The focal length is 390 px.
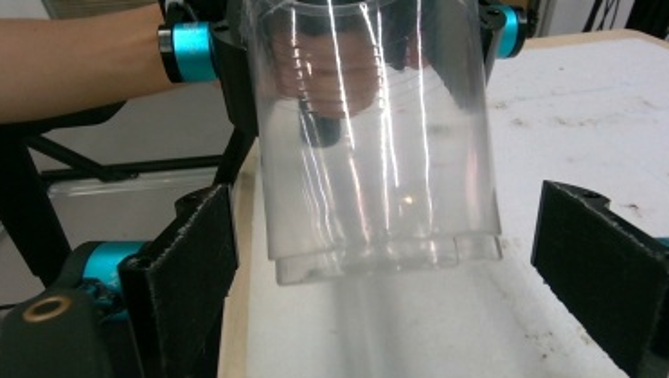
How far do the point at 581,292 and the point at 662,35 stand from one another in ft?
4.776

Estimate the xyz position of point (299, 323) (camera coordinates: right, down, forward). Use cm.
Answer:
(-1.9, 7.3, 21.3)

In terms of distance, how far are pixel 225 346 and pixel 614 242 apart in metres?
0.187

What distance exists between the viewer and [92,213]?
1.317m

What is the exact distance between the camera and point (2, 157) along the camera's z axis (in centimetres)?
39.7

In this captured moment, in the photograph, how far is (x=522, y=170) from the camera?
30.3cm

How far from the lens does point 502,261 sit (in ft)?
0.761

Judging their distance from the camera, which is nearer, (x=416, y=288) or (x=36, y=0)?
(x=416, y=288)

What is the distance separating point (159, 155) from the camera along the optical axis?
1.560 meters

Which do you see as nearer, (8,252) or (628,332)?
(628,332)

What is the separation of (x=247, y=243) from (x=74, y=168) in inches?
57.78

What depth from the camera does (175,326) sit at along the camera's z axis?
2.79 inches

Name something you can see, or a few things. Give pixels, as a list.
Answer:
- cups (380, 152)

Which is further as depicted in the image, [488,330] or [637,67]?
[637,67]

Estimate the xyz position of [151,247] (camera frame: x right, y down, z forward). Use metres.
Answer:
(-0.033, 0.011, 0.071)

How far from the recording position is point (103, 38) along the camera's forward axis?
10.02 inches

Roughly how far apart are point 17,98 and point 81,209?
126.4 centimetres

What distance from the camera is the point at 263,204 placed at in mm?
297
